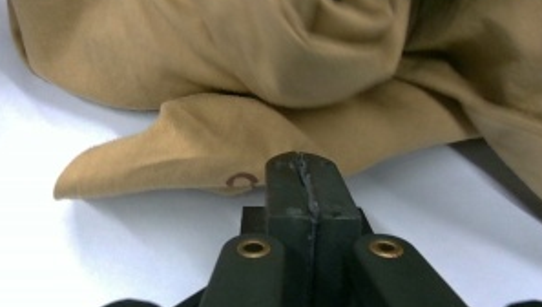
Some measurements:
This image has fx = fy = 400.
<question>For my depth test, please say which of the spot at (314, 194) and the spot at (424, 287) is the farther object.
[A] the spot at (314, 194)
[B] the spot at (424, 287)</question>
<answer>A</answer>
<question>What distance is the spot at (271, 245) from the camera at?
[A] 7 cm
[B] 13 cm</question>
<answer>A</answer>
<question>The spot at (424, 287) and the spot at (409, 249): distance? No need to be exact.</question>
<answer>1 cm.</answer>
<question>How far back from the lens is the spot at (333, 254)?
[A] 8 cm
[B] 1 cm
[C] 2 cm
[D] 4 cm</question>
<answer>A</answer>
<question>How far away from the viewer does the spot at (292, 190) sit?
[A] 15 cm
[B] 9 cm</question>
<answer>B</answer>
